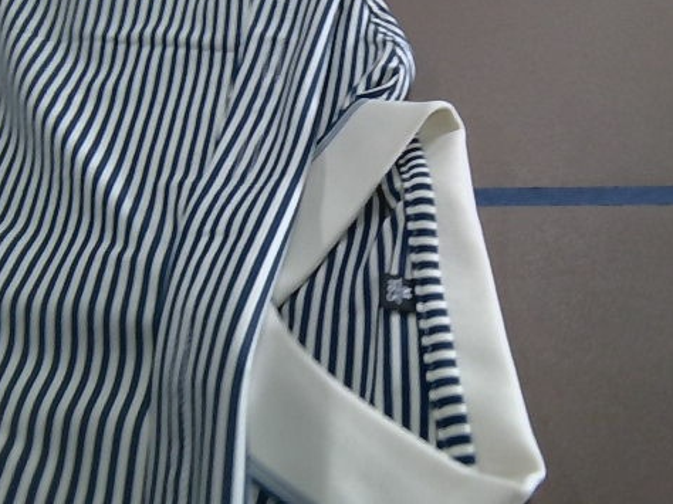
From the lens, pixel (544, 318) is about 24.0 centimetres away.
The 3D distance between pixel (503, 117) and pixel (412, 395) comes to 14.8 centimetres.
Looking through the camera, pixel (412, 395) is about 21.8 centimetres away.
